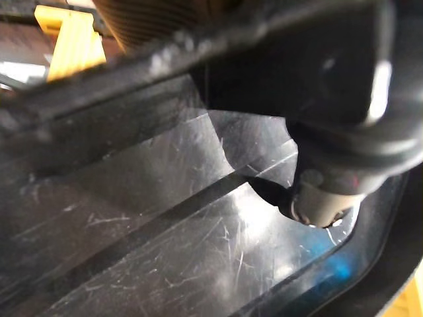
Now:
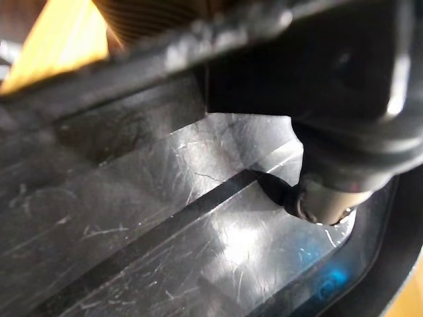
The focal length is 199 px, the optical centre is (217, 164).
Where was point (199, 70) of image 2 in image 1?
on the gripper
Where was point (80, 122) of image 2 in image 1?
on the gripper
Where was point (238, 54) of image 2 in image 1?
on the gripper
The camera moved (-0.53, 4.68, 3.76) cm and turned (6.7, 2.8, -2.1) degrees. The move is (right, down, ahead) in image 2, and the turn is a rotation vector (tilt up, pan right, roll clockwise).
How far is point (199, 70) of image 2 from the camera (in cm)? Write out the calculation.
Same point in image 1: it moves with the camera, so can't triangulate
Depth by eye ≈ 7.0 cm
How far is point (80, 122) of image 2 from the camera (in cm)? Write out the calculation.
Same point in image 1: it moves with the camera, so can't triangulate
Depth by eye ≈ 6.2 cm
